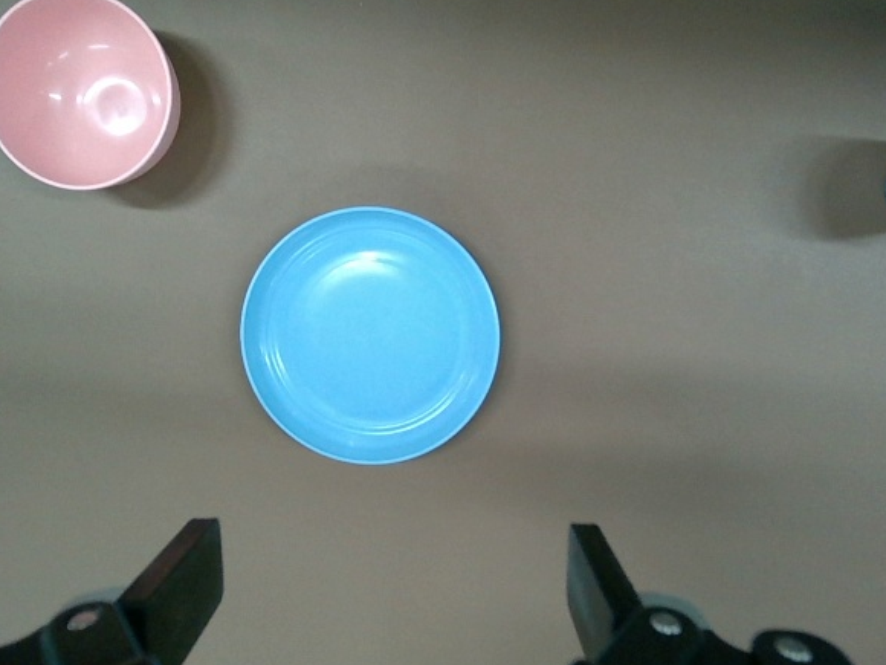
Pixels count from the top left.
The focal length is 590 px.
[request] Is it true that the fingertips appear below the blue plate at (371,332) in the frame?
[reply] Yes.
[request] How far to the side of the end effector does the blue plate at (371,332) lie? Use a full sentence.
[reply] The off-center distance of the blue plate at (371,332) from the gripper centerline is 4.0 cm to the left.
